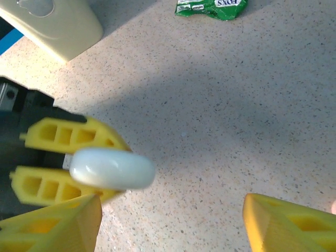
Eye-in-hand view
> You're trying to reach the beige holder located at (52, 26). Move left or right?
Left
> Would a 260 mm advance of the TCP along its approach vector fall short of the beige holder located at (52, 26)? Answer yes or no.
Yes
